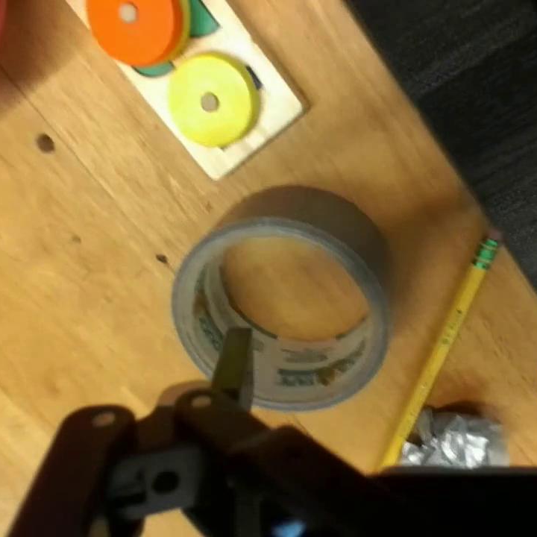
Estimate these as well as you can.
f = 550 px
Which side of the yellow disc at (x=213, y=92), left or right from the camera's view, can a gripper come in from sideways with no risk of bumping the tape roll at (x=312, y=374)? left
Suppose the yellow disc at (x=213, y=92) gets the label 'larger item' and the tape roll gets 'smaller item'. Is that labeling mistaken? yes
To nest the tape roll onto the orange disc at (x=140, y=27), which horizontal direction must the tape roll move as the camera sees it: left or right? left
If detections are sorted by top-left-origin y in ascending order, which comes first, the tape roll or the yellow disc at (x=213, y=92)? the yellow disc
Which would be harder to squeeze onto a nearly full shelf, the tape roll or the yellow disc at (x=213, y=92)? the tape roll
